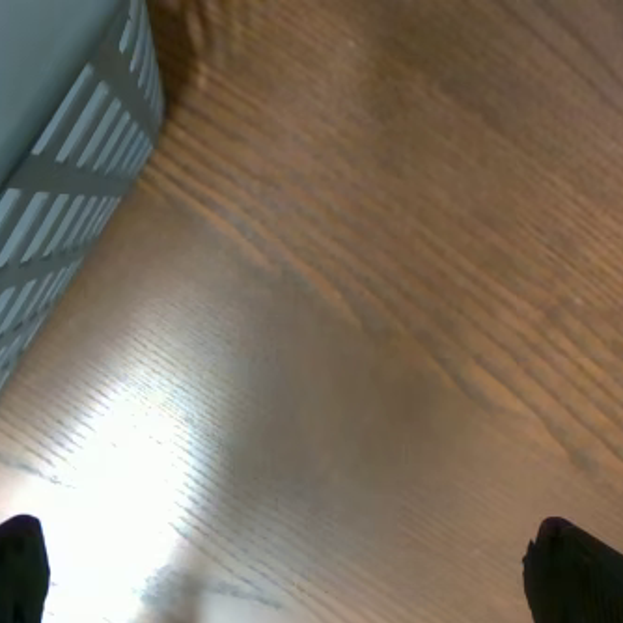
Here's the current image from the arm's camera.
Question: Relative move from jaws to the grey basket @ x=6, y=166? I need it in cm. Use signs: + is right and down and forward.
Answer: (-5.1, -5.1, 4.6)

